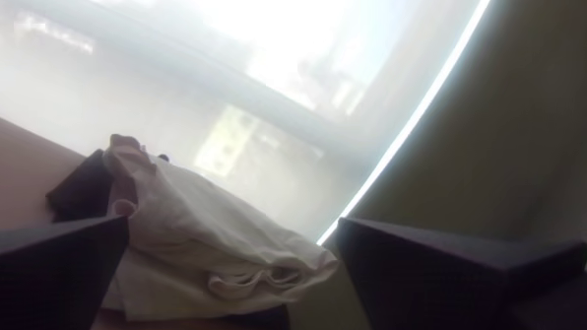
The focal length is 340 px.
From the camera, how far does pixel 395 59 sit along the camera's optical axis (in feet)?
2.22

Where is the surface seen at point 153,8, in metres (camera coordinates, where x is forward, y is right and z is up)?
(0.489, -0.229, 0.264)

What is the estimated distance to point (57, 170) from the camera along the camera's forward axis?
0.39 metres

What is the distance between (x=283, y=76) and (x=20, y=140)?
474 millimetres

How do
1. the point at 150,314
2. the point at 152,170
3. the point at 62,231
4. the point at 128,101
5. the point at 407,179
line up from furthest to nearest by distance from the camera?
the point at 407,179, the point at 128,101, the point at 152,170, the point at 150,314, the point at 62,231

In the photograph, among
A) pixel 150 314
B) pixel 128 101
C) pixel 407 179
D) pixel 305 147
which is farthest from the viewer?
pixel 407 179

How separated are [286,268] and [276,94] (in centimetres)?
34.7

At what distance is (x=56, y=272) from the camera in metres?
0.06

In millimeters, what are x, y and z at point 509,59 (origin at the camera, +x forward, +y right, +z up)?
(733, 587, 257)

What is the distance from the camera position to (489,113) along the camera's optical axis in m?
0.80

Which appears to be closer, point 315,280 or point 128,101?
point 315,280

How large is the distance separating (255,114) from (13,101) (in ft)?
1.60

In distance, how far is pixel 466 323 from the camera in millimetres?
54

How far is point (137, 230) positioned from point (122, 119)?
0.35 metres

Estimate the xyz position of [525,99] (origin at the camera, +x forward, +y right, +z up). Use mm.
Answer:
(842, 721, 178)

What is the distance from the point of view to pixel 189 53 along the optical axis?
55.0cm

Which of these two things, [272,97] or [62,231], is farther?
[272,97]

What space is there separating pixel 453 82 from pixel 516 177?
58.4cm

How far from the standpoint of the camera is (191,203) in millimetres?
369

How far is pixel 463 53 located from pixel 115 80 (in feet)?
2.49

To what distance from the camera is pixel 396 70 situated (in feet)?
2.27

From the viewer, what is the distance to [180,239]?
33.4 cm

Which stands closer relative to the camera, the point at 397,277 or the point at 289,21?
the point at 397,277
